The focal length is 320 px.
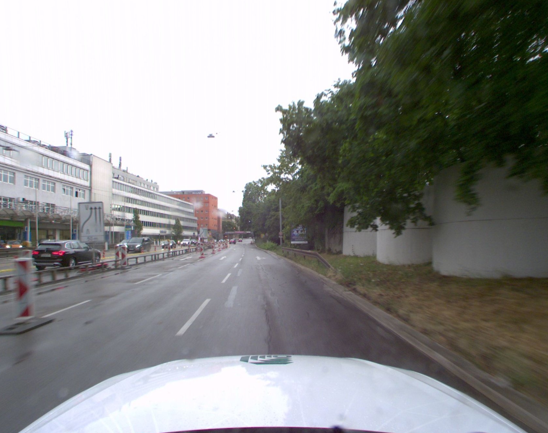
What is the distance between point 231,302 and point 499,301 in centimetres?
528

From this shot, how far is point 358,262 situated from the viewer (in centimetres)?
1397

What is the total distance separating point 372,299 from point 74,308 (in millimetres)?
6722

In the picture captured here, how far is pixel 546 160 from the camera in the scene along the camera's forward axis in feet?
18.4

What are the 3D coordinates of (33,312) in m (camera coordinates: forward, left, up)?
(5.46, 4.39, -1.72)

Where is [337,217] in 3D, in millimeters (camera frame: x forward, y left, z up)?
(21404, -4218, -102)

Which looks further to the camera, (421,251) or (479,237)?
(421,251)

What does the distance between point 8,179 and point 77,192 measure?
74.9ft

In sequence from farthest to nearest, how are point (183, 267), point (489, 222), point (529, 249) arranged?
point (183, 267) → point (489, 222) → point (529, 249)

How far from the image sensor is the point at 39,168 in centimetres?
5102

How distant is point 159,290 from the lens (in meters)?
9.18

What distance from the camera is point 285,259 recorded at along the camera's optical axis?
23.6 meters

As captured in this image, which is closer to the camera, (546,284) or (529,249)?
(546,284)

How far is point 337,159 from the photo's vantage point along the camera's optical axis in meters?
11.0

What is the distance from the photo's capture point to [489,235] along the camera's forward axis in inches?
302

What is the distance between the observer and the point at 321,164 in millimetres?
10203

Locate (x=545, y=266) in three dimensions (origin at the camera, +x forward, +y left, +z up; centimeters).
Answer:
(681, -568, -106)

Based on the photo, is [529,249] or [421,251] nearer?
[529,249]

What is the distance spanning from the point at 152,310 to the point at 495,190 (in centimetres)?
826

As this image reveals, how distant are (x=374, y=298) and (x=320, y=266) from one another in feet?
21.5

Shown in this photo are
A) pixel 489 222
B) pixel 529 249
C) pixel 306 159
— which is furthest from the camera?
pixel 306 159

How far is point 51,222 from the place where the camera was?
51.2 meters

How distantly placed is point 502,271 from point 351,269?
219 inches
